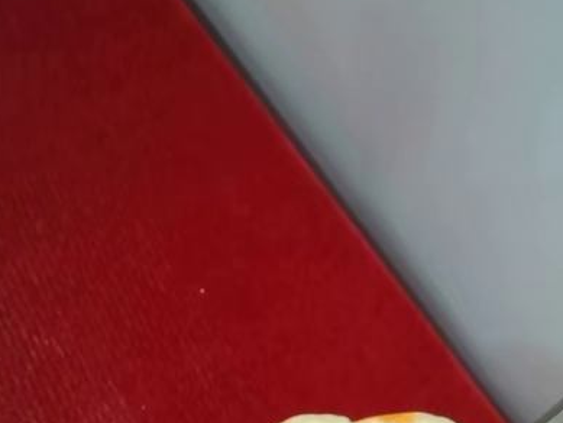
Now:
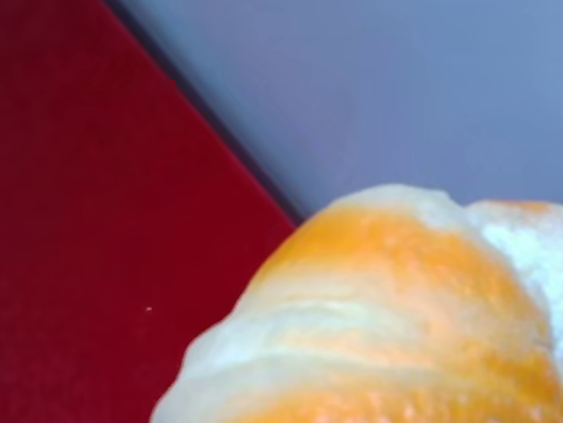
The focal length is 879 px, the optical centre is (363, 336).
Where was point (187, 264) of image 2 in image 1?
[237, 244]
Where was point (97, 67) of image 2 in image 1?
[149, 35]
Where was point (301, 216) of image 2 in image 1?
[349, 202]
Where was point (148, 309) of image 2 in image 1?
[197, 288]
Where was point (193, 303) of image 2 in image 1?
[242, 285]
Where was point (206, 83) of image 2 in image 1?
[257, 59]
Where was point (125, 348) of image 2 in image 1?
[173, 327]
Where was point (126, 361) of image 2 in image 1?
[175, 340]
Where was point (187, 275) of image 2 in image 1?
[236, 256]
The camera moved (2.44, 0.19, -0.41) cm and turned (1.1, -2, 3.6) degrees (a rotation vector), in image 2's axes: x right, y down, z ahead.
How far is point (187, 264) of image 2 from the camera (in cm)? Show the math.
In image 1: (237, 244)
Lens distortion: small
With the camera's turn undone = (237, 244) rotated by (-1.1, 2, -3.6) degrees = (263, 268)
Parallax in x = 263 - 187 = 76 px
Pixels from centre = 263 - 363 = -100 px
Depth = (focal length × move right - pixels from centre × move ahead) / parallax = (879 × 2.44 - (-100) × (-0.41)) / 76 = (2144.76 - 41) / 76 = 2103.76 / 76 = 27.7 cm
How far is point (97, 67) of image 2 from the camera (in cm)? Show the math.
In image 1: (149, 35)
Lens distortion: small
With the camera's turn undone = (149, 35) rotated by (-1.1, 2, -3.6) degrees = (165, 69)
Parallax in x = 165 - 97 = 68 px
Pixels from centre = 165 - 363 = -198 px
Depth = (focal length × move right - pixels from centre × move ahead) / parallax = (879 × 2.44 - (-198) × (-0.41)) / 68 = (2144.76 - 81.18) / 68 = 2063.58 / 68 = 30.3 cm
